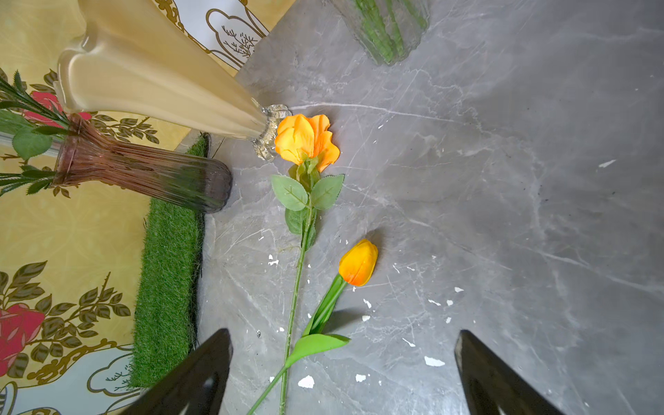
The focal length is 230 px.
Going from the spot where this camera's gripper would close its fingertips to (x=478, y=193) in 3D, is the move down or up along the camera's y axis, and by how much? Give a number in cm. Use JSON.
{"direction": "up", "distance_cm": 6.3}

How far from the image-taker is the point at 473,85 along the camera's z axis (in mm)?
224

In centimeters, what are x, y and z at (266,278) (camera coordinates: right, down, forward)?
(-10.8, 9.7, 34.4)

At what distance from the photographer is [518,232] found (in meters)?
0.18

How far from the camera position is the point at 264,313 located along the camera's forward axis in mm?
332

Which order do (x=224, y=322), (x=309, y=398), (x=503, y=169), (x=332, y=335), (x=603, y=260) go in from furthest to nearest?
1. (x=224, y=322)
2. (x=309, y=398)
3. (x=332, y=335)
4. (x=503, y=169)
5. (x=603, y=260)

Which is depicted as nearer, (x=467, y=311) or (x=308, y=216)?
(x=467, y=311)

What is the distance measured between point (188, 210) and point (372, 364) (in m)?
0.49

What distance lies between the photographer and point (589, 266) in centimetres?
15.7

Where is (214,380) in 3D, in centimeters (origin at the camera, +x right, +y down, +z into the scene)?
(-4.7, 6.0, 8.7)

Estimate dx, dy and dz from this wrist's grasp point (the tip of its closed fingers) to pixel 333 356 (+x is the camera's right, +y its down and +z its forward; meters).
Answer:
(-0.008, 0.101, 0.161)

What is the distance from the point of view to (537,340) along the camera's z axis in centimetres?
16.5

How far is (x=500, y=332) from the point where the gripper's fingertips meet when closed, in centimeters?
15.2

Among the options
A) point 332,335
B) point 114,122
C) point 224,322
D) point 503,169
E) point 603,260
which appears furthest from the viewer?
point 114,122

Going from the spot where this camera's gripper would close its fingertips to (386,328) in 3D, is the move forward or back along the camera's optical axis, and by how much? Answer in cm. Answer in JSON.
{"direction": "forward", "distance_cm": 13.3}

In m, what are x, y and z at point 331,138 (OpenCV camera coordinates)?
(-0.010, -0.090, 0.321)

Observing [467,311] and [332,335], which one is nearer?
[467,311]

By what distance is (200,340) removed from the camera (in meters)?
0.42

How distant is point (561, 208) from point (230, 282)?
430 millimetres

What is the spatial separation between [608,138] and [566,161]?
0.085 ft

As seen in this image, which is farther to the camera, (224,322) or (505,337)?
(224,322)

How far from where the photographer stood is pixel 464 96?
227 millimetres

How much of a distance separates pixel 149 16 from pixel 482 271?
14.70 inches

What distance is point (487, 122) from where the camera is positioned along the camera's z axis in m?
0.21

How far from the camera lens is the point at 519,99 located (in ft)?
0.66

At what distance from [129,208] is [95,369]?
391 millimetres

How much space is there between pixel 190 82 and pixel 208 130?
0.205 ft
